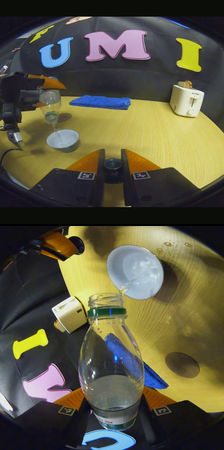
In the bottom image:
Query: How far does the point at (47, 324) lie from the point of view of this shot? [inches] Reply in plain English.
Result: From where the picture was taken, the point at (47, 324) is about 21 inches away.
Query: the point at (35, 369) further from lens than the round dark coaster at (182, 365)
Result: yes
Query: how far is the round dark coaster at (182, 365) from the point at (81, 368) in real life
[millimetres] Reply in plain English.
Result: From the point at (81, 368) to the round dark coaster at (182, 365) it is 218 millimetres.
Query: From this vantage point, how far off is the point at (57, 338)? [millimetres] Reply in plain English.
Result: The point at (57, 338) lies at roughly 521 millimetres from the camera.
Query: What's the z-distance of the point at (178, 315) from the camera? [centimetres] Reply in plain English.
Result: The distance between the lens and the point at (178, 315) is 12 centimetres.
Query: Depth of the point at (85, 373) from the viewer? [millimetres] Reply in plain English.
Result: The distance from the camera to the point at (85, 373) is 77 millimetres.
